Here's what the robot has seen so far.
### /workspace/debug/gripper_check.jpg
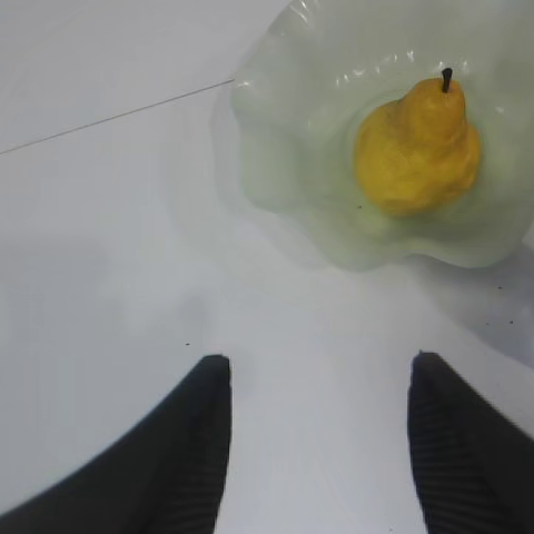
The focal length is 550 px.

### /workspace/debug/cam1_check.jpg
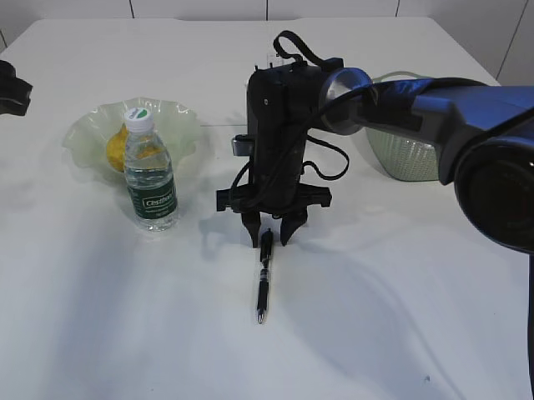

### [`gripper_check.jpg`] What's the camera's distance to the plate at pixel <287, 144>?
approx. 0.366 m

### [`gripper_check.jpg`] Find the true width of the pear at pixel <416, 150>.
approx. 0.072 m

